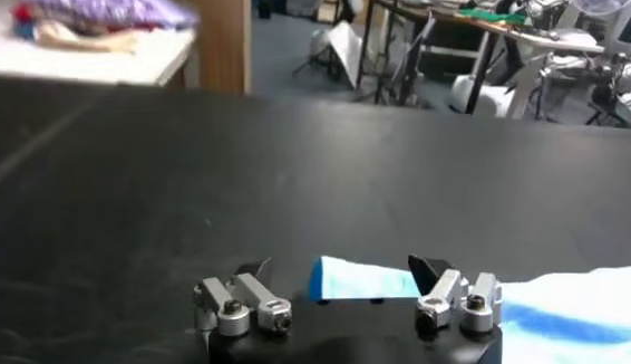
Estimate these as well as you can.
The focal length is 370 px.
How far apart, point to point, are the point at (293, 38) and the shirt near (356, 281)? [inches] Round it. It's about 184 inches.
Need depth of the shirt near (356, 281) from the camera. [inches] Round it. About 10 inches from the camera.
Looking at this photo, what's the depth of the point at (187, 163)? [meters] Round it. Its depth is about 0.37 meters.
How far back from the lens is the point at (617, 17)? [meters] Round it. It's 1.68 meters away.
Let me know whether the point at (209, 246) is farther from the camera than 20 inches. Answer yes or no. no
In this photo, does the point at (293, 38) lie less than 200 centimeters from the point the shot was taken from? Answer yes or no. no
